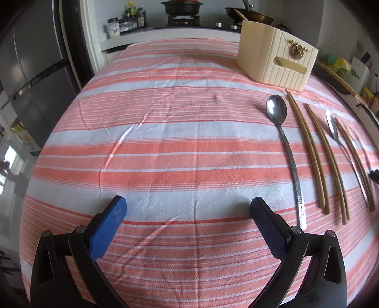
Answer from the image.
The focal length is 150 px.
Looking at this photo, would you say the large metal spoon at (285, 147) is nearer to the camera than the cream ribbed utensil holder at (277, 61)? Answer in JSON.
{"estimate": true}
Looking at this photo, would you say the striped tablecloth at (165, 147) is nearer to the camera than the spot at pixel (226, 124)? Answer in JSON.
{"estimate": true}
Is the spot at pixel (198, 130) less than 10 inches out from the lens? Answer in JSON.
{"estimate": true}
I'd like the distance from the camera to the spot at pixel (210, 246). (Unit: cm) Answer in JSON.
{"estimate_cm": 8.8}
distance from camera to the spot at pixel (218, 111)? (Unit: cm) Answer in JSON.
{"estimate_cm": 17.2}
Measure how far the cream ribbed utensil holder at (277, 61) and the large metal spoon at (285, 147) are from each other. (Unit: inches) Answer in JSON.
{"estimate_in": 7.2}
